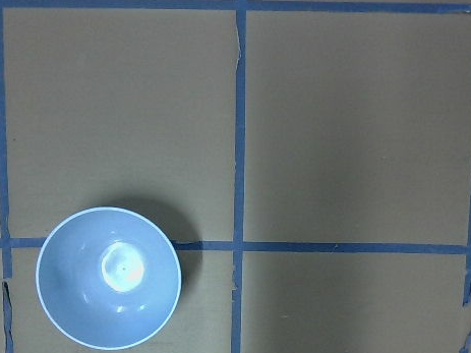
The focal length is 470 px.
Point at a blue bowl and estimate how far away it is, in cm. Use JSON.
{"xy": [108, 278], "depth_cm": 49.1}
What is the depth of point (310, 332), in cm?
49.9
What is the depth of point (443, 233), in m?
0.485
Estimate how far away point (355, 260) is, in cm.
49.0
